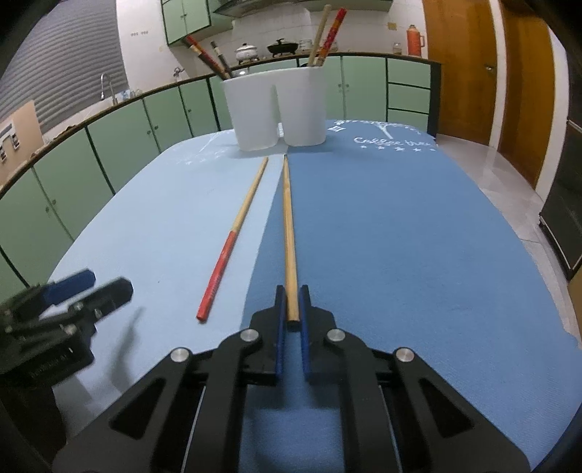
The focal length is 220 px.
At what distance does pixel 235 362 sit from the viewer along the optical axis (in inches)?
2.46

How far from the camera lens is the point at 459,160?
135.0cm

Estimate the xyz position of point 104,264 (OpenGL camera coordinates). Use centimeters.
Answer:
(-20.2, -2.8, -17.6)

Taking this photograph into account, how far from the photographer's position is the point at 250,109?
0.282 metres

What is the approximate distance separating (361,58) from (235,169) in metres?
1.759

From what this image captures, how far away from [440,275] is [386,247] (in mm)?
45

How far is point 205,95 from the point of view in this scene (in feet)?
5.724

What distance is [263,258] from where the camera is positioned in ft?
0.521

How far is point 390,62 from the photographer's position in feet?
3.963

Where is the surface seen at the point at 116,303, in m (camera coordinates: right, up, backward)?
(-0.114, -0.043, -0.107)

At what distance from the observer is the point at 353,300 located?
0.125 m

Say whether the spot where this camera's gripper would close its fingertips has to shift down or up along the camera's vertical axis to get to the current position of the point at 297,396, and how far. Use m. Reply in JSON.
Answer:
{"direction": "down", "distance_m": 0.040}

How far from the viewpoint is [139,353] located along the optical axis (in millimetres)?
106

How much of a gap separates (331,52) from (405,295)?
76.16 inches

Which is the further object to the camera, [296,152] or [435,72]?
[435,72]

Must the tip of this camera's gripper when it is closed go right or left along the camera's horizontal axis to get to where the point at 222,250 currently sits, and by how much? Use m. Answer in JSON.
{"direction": "left", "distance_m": 0.054}

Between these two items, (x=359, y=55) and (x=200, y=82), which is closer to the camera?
(x=359, y=55)

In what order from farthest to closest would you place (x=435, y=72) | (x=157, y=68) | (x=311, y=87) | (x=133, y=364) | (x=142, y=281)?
(x=157, y=68)
(x=435, y=72)
(x=311, y=87)
(x=142, y=281)
(x=133, y=364)

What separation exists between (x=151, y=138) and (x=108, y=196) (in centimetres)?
52.7

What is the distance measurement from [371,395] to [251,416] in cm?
6.8

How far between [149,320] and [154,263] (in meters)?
0.059

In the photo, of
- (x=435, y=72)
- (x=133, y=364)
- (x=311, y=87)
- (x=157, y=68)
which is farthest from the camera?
(x=157, y=68)

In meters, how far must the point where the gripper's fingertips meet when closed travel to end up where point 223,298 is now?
0.046

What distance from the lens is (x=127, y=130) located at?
42.16 inches

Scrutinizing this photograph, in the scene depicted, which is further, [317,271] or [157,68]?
[157,68]

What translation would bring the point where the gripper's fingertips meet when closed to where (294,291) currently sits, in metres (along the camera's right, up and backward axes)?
(0.000, 0.005, -0.001)

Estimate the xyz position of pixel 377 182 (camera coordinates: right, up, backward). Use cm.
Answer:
(9.0, 5.9, -21.9)
